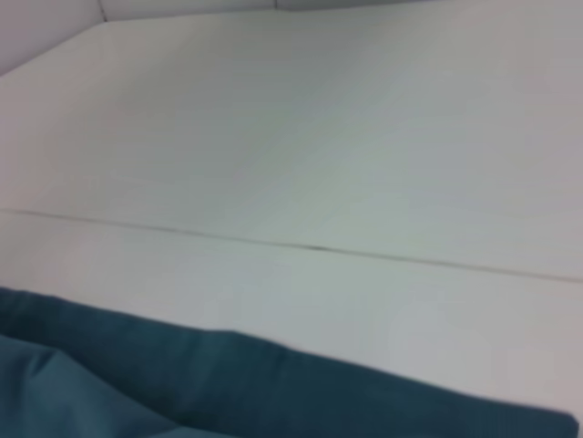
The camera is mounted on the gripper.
Which object lies further away from the lens, the point at column 434, row 318 or the point at column 401, row 413?
the point at column 434, row 318

Which object lies further away from the lens, the shirt at column 229, row 384 or the point at column 481, row 116?
the point at column 481, row 116

Which object lies further away from the lens, the point at column 466, row 362 or the point at column 444, row 78?
the point at column 444, row 78

